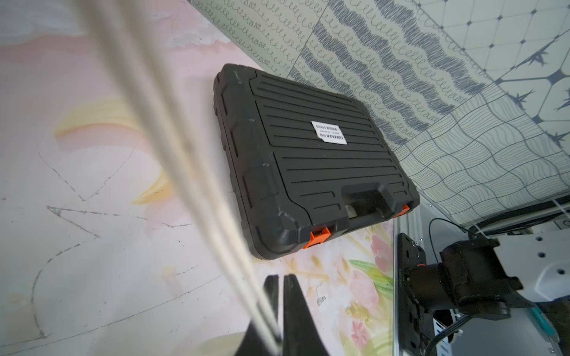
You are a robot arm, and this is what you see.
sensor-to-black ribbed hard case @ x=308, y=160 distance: 11.2 inches
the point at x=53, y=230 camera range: 7.1 inches
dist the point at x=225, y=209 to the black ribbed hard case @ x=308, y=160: 5.2 inches
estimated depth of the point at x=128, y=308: 7.1 inches
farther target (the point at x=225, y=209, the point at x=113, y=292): The point at x=225, y=209
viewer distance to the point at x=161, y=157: 10.3 inches
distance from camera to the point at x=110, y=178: 8.8 inches
